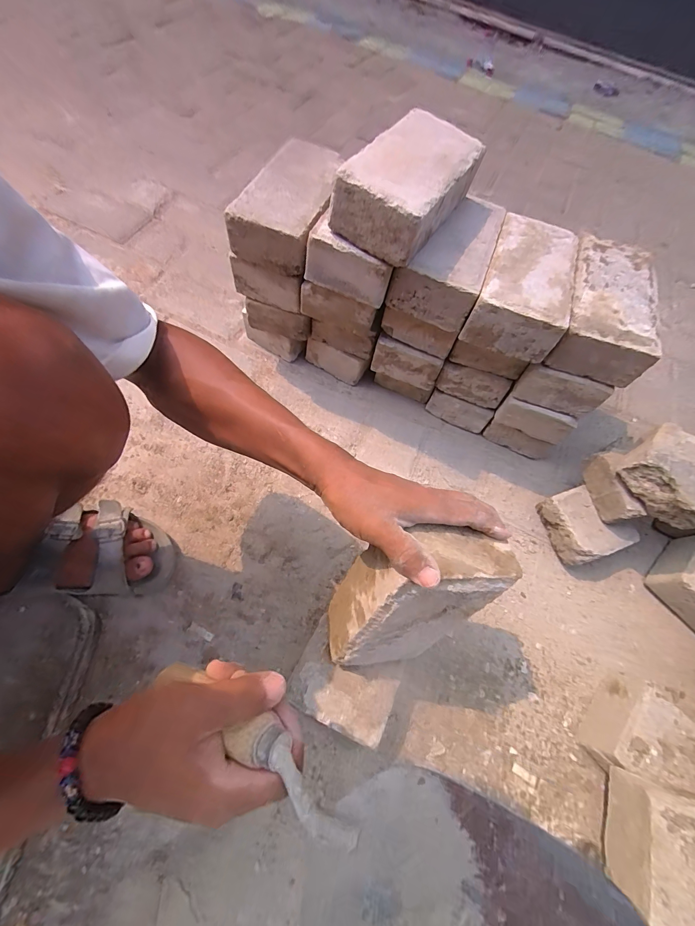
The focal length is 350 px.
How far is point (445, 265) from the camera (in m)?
0.440
